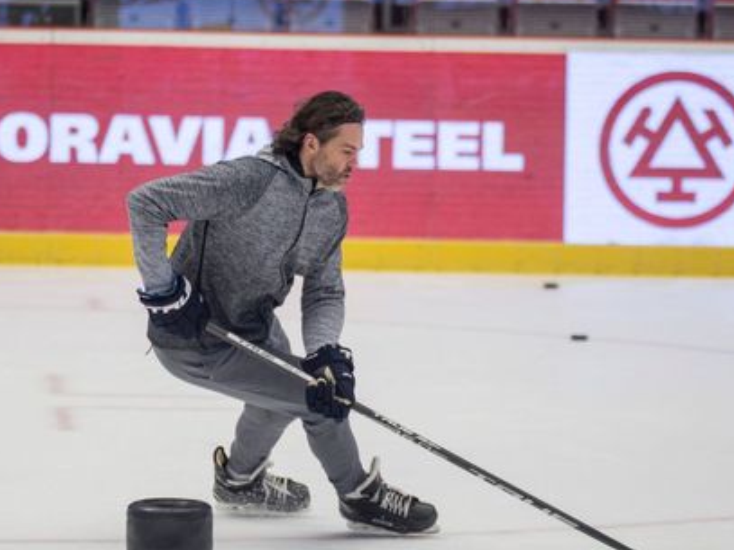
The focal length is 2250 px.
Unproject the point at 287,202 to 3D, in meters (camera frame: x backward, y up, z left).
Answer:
(-5.18, 0.17, 0.18)

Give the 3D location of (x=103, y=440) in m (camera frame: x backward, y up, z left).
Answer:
(-6.81, -0.50, 0.80)

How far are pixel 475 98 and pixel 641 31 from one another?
1353 millimetres

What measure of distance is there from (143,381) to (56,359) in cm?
81

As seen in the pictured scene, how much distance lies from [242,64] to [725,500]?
9056 mm

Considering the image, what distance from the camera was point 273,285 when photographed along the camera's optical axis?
5.29 meters

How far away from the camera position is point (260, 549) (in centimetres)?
507

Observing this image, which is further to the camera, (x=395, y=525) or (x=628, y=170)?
(x=628, y=170)

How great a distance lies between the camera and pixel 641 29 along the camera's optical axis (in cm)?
1532

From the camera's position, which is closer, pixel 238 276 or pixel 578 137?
pixel 238 276

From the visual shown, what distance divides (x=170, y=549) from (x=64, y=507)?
0.95 meters

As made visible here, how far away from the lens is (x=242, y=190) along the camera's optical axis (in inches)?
201

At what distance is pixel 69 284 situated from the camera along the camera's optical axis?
43.0ft

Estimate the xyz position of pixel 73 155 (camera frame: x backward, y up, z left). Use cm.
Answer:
(-1441, 76, 188)

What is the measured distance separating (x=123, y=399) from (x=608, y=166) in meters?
7.38

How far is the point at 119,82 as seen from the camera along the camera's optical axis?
14.5 m

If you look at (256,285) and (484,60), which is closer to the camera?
(256,285)

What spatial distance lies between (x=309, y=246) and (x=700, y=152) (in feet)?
32.1

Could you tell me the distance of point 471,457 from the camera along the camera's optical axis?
21.8ft

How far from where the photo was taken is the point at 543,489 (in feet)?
19.9

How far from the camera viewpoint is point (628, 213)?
14.8 m
